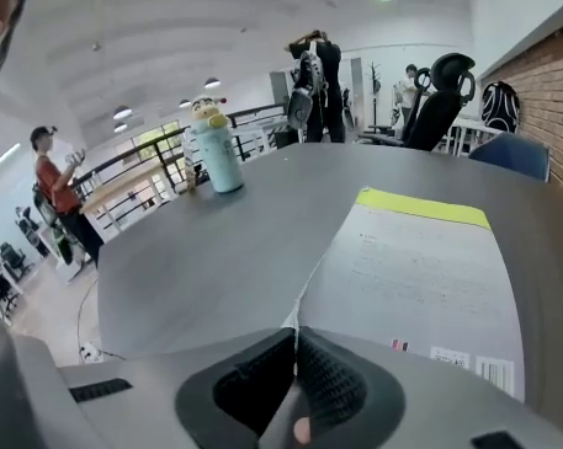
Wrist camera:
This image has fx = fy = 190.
Query: Depth ordering question: the book @ x=428, y=277 in front of the surface at x=212, y=90 relative to the camera? Yes or no?
Result: Yes.
Query: Tell me the depth offset from the surface at x=465, y=234 to the surface at x=258, y=191. (Unit: cm)
Result: 24.0
Query: Would you say the surface at x=304, y=241 lies more than 14 centimeters from where the camera is? Yes or no?
Result: Yes.
Query: What's the range from the camera to the surface at x=270, y=295 (cm)?
Result: 17.1
Query: What's the distance from my viewpoint to the surface at x=359, y=309 (cm)?
Result: 13.0
